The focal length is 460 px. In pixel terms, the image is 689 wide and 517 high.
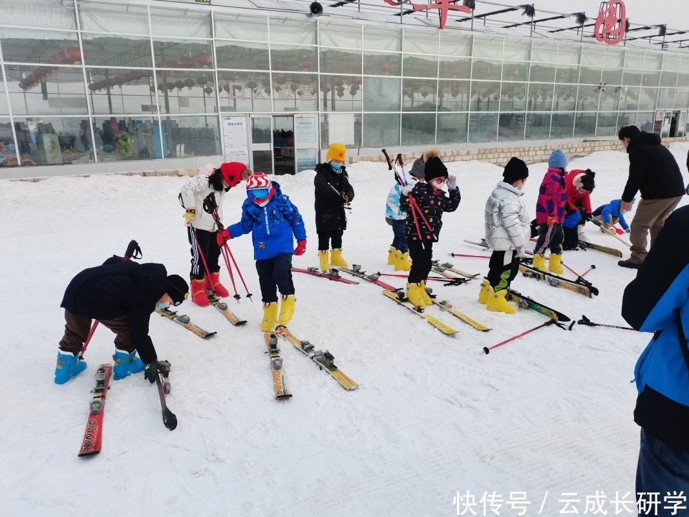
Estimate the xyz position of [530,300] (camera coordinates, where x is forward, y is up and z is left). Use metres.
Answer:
(5.64, -0.52, -2.30)

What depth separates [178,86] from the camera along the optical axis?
48.0ft

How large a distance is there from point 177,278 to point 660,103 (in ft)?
105

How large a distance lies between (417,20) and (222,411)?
19576 mm

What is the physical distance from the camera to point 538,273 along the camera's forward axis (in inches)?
270

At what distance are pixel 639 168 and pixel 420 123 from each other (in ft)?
44.0

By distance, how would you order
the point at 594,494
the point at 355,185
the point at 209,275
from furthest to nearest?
1. the point at 355,185
2. the point at 209,275
3. the point at 594,494

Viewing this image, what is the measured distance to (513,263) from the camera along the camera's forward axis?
5.61 metres

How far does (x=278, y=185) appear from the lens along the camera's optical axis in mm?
5129

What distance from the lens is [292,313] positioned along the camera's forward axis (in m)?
5.09

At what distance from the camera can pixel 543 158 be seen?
75.7ft

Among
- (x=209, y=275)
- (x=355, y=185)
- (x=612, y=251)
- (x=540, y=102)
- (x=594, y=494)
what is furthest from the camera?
(x=540, y=102)

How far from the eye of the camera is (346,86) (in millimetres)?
17553

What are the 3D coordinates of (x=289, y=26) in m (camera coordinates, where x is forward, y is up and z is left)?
(16.04, 8.18, 1.93)

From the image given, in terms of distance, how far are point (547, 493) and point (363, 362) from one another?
1937 millimetres

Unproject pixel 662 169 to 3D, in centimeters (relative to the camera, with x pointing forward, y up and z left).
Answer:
(674, 131, -470)

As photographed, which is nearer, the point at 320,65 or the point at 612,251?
the point at 612,251

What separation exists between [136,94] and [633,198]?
535 inches

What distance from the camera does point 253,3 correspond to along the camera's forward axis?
50.9ft

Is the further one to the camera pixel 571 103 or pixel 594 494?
pixel 571 103

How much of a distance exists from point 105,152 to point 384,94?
10563 mm

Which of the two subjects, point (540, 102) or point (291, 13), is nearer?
point (291, 13)

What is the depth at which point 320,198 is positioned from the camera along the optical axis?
6740 mm
